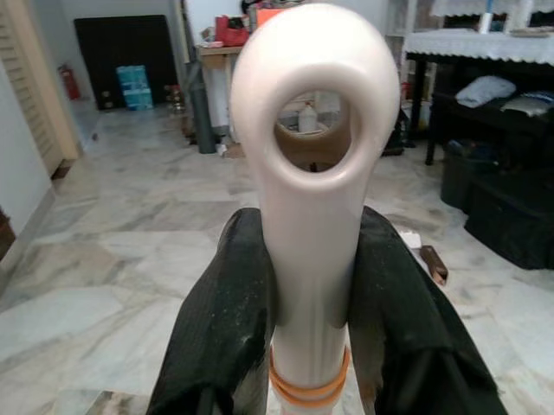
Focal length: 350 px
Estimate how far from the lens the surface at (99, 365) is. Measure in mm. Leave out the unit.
934

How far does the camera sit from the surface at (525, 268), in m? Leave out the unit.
1.193

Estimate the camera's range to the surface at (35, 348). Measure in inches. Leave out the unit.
39.0

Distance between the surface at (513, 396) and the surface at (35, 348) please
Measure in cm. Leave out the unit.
125.0

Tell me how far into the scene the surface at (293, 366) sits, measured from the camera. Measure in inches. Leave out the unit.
3.7

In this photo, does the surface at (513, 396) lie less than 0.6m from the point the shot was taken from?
no

